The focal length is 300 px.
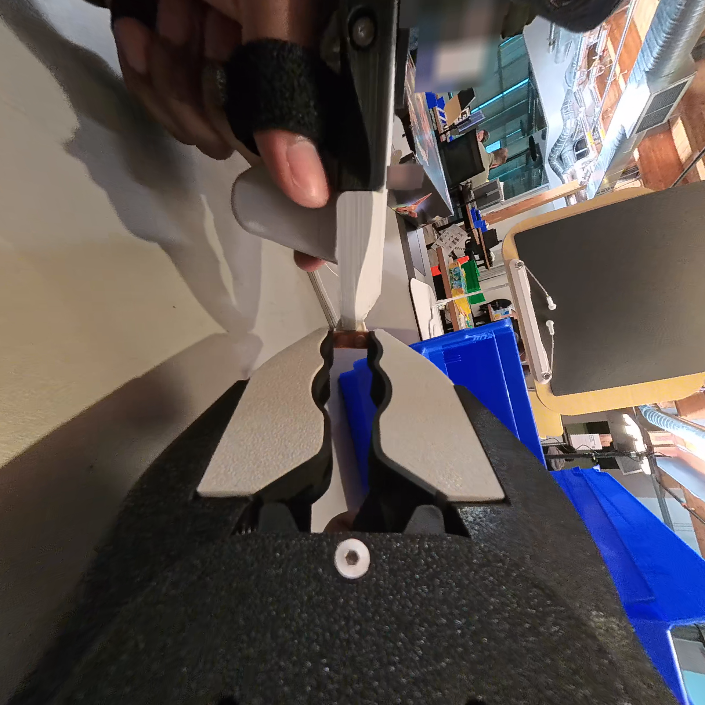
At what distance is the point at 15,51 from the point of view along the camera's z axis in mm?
105

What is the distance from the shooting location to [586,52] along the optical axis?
452.5 centimetres

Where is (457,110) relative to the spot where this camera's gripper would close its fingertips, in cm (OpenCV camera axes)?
(145.8, -334.2, 395.4)

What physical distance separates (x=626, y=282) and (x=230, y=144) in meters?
0.598

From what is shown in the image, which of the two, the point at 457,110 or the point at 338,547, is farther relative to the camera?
the point at 457,110

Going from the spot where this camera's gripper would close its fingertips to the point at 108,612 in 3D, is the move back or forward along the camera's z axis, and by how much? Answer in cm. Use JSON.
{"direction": "back", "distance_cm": 9.8}

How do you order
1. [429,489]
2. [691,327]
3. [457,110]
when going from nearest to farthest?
[429,489]
[691,327]
[457,110]

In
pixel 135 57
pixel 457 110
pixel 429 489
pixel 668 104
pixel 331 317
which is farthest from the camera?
pixel 457 110

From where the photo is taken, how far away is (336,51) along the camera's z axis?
88 mm

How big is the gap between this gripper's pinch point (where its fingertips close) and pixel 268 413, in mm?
71

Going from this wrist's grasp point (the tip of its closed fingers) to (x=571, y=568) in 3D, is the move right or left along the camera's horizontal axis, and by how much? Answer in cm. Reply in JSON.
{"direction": "right", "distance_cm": 4.0}

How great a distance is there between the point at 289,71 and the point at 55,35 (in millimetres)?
115

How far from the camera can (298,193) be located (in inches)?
3.83

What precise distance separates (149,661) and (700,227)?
73.4 cm

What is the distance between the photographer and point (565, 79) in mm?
4977

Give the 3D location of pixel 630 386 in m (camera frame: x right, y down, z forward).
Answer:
(0.445, 0.055, 0.473)

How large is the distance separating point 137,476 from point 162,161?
5.74 inches

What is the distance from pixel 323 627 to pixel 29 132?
0.171m

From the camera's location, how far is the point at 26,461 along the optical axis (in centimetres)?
8.7

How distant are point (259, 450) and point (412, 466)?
0.122 ft

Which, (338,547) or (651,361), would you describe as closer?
(338,547)

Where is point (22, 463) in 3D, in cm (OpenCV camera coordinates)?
(-9.6, 3.3, 8.6)

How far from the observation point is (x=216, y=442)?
0.074 meters

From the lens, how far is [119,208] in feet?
0.407

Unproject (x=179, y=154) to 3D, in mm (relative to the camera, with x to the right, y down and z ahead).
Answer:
(-91, -104, 155)

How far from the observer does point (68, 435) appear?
0.315ft
